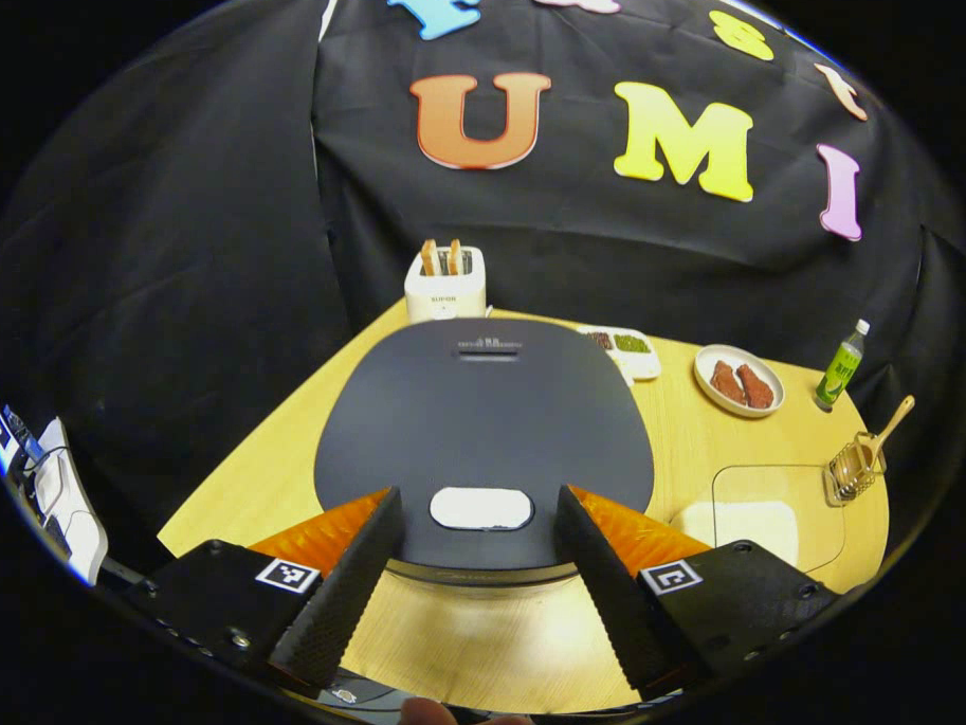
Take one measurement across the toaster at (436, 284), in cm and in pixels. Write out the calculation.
Real size ≈ 11.4 cm
Edges: (404, 287), (484, 280)
Apparent size = √((484 - 404)² + (287 - 280)²) = 80 px
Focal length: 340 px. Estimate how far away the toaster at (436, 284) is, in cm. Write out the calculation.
Distance = focal length × real size / apparent size = 340 × 11.4 / 80 = 48.5 cm
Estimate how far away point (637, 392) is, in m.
0.484
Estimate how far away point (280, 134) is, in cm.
50.4
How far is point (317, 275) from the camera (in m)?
0.768
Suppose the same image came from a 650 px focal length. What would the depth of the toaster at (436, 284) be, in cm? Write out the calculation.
Distance = focal length × real size / apparent size = 650 × 11.4 / 80 = 92.6 cm
